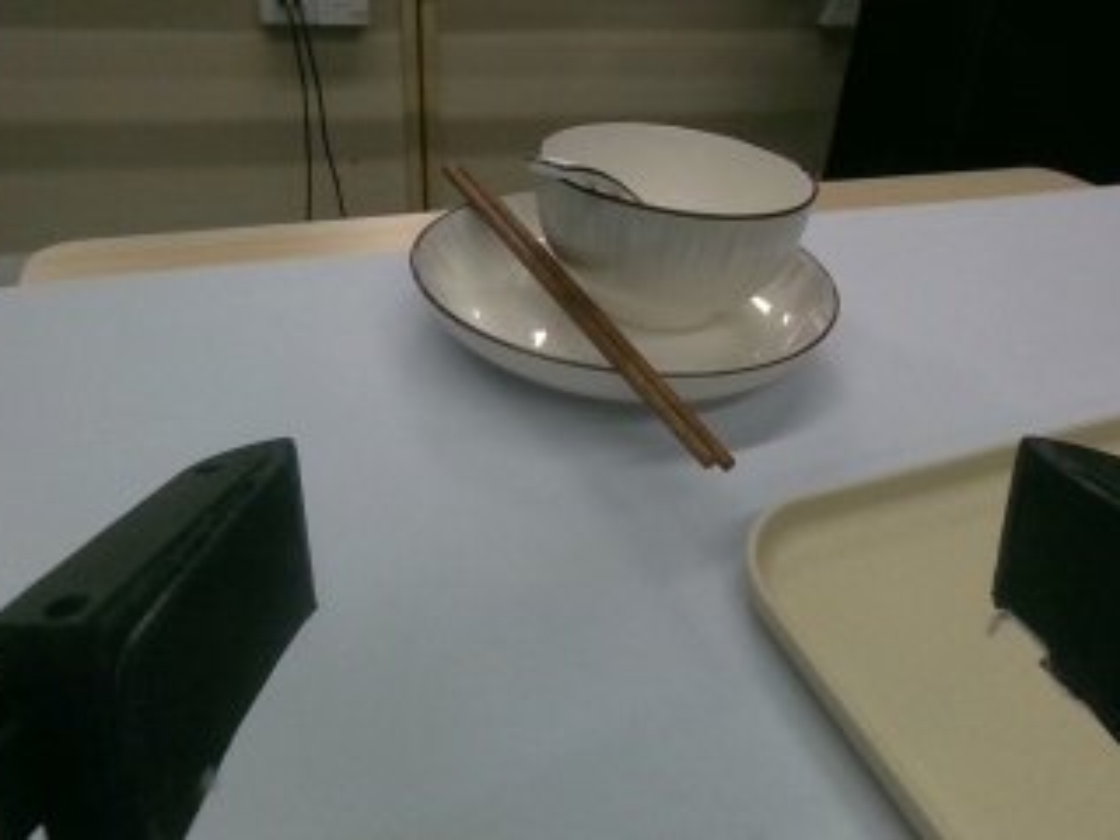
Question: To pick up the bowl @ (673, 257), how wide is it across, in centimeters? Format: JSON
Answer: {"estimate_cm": 10.0}

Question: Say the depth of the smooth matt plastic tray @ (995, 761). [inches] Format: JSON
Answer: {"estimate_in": 7.3}

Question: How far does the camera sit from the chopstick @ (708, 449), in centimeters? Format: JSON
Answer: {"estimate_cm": 22.6}

